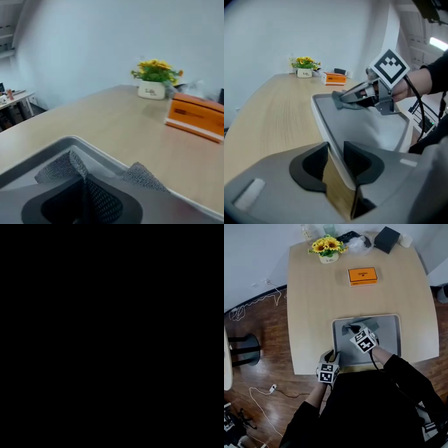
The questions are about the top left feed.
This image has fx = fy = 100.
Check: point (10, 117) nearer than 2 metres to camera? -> yep
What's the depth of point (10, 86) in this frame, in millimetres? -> ~2692 millimetres
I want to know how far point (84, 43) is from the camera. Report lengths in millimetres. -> ~887 millimetres
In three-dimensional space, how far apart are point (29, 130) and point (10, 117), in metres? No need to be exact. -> ~1.35 metres
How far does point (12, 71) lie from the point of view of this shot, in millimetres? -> ~2710 millimetres
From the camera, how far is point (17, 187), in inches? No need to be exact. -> ~3 inches
